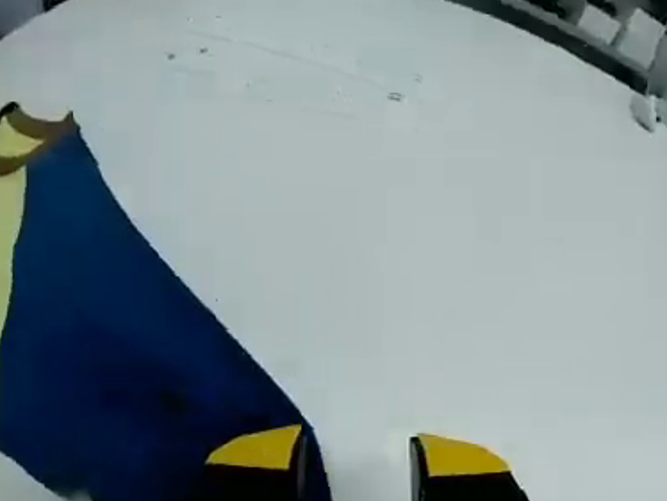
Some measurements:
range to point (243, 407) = 13.9 cm.
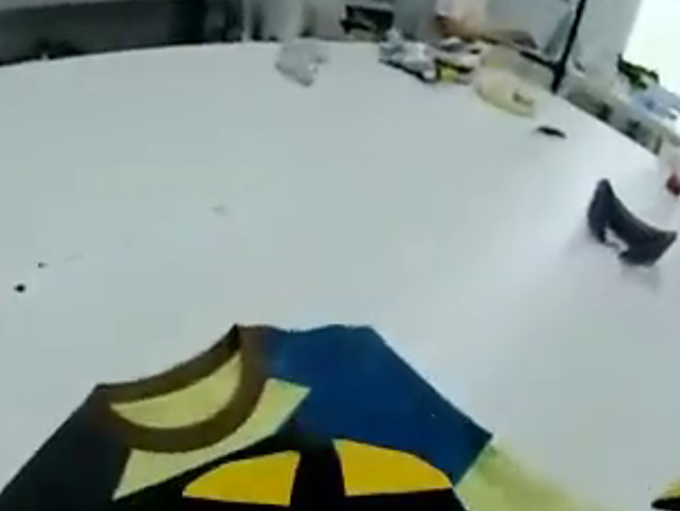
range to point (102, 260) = 40.0 cm.
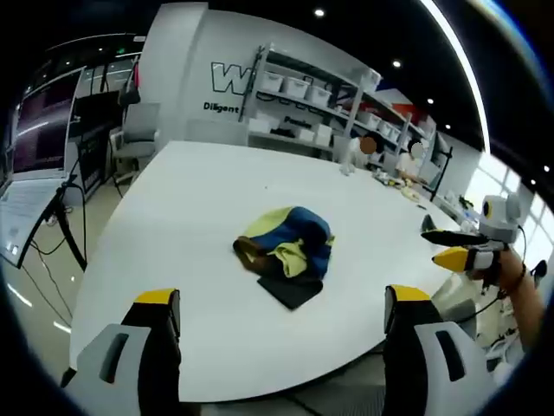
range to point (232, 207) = 50.0 cm.
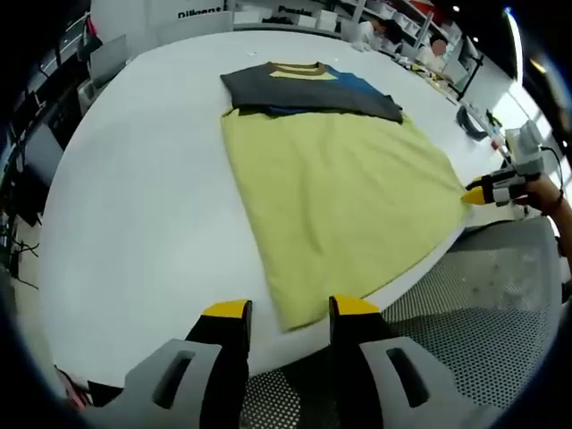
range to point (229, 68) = 29.5 cm.
